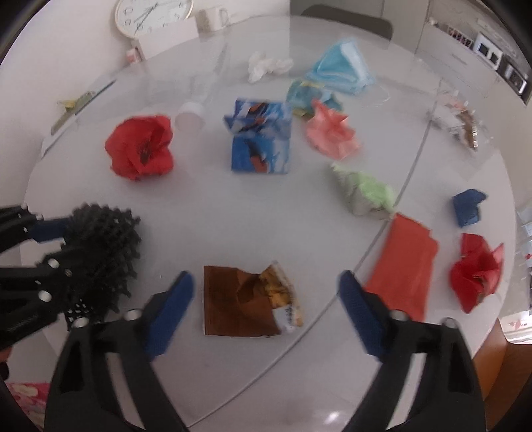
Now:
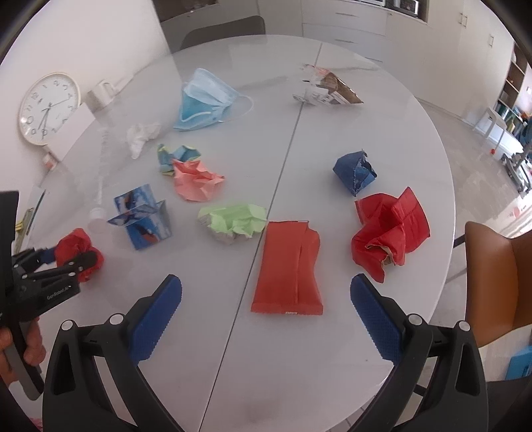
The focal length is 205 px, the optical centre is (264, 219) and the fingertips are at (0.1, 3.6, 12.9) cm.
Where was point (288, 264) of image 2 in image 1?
[409, 262]
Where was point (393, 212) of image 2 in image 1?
[494, 257]
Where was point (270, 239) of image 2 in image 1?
[395, 230]
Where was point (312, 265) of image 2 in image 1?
[428, 274]
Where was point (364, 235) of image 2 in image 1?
[464, 265]
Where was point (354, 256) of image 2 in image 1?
[452, 280]
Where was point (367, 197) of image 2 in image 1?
[472, 235]
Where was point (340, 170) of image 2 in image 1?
[463, 200]
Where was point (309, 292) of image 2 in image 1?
[420, 299]
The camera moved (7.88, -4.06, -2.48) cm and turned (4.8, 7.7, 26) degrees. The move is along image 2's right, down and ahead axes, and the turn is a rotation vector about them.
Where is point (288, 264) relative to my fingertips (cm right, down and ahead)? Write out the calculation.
Match in image 1: (409, 262)
Lens distortion: too large to triangulate
Estimated depth ≈ 15.8 cm
Right of the camera = (x − centre x) × depth / focal length = (288 − 264) × 15.8 / 205 = 1.8 cm
Down from the camera = (y − centre y) × depth / focal length = (264 − 219) × 15.8 / 205 = 3.5 cm
Offset = (right, down, depth) − fingertips = (1.8, 3.5, 15.8) − (0.1, 3.6, 12.9) = (1.7, -0.1, 2.9) cm
Between the fingers? no
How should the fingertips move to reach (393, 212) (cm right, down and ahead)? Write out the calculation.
Match in image 1: (494, 257)
Lens distortion: too large to triangulate
Estimated depth ≈ 14.0 cm
Right of the camera ≈ 10.2 cm
Down from the camera ≈ -0.6 cm
Offset = (right, down, depth) − fingertips = (10.2, -0.6, 14.0) − (0.1, 3.6, 12.9) = (10.1, -4.2, 1.1) cm
Between the fingers? no
